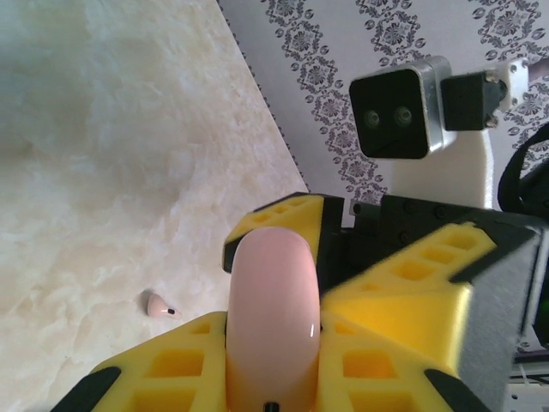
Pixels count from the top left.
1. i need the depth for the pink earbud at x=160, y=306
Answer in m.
Approximately 0.235 m.
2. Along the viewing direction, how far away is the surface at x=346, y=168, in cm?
61.9 cm.
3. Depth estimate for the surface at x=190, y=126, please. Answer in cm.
About 34.6 cm.
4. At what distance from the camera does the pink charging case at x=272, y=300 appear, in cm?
6.9 cm.
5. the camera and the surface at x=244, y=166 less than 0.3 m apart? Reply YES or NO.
NO
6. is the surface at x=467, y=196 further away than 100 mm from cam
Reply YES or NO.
YES
